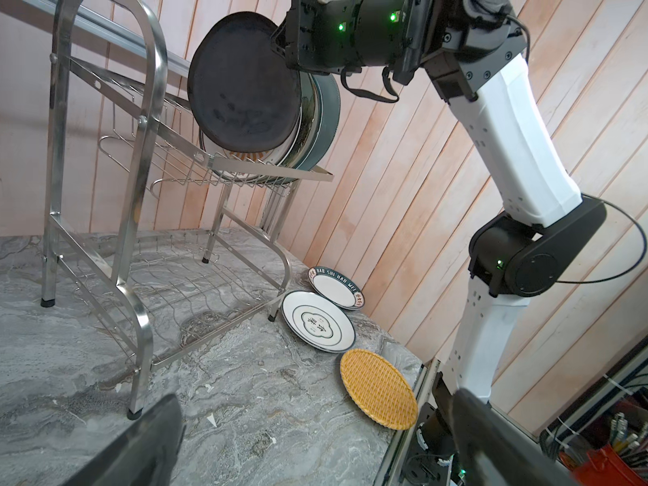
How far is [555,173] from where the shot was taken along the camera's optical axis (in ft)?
1.073

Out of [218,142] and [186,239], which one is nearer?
[218,142]

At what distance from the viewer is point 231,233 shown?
0.883 meters

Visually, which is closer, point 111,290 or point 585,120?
point 111,290

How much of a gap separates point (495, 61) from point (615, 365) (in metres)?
0.724

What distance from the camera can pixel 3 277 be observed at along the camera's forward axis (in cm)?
40.8

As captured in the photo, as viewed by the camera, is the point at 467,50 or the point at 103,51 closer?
the point at 467,50

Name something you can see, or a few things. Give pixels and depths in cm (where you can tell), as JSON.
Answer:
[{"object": "dish rack", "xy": [145, 167], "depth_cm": 26.7}, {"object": "dark navy plate", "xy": [242, 88]}]

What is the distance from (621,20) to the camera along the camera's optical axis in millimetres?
603

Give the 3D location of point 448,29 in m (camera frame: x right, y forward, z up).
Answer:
(0.110, 0.250, 0.177)

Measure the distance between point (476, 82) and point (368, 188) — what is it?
0.621 metres

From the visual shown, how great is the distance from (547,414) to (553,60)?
799 mm

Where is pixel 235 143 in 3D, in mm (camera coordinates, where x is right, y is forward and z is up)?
(-127, 385, 131)

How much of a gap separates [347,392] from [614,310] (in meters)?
0.626

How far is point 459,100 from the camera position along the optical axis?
297 mm

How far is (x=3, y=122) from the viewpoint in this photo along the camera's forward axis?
43.3 centimetres

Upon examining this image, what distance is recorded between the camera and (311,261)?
1011 mm

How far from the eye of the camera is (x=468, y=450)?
0.083 metres
